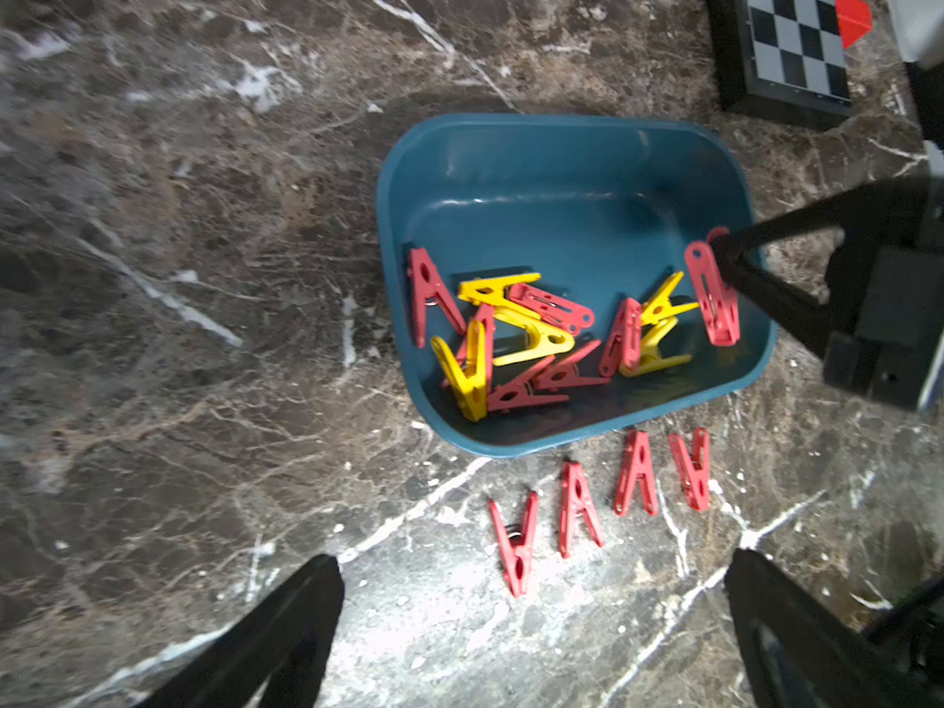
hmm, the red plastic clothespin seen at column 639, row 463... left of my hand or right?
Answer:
Right.
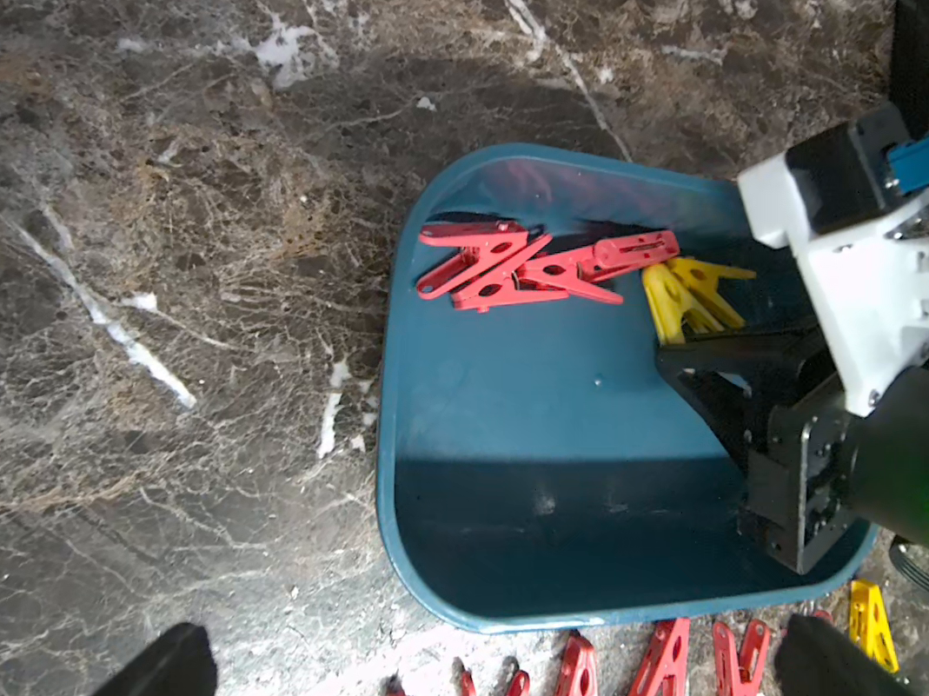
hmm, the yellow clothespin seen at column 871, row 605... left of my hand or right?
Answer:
Right.
